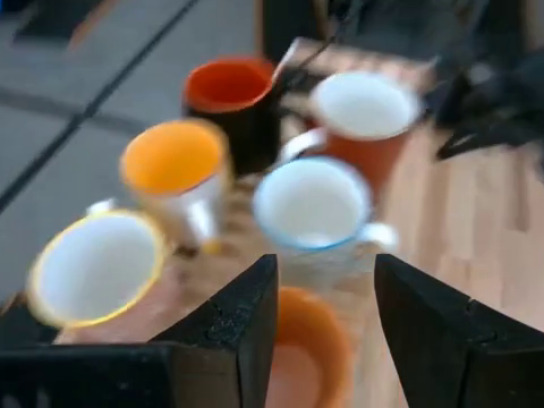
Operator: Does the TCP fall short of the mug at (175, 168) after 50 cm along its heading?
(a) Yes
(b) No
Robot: (b)
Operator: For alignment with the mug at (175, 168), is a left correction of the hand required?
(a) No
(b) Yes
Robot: (b)
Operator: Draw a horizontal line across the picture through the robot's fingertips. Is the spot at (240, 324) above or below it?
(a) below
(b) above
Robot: (a)
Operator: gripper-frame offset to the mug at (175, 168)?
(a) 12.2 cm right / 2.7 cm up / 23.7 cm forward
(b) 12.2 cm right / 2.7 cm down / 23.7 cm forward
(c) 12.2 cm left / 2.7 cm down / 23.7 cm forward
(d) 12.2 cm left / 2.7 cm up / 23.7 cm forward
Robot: (c)
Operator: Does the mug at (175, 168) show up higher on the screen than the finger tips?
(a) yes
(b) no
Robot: (a)
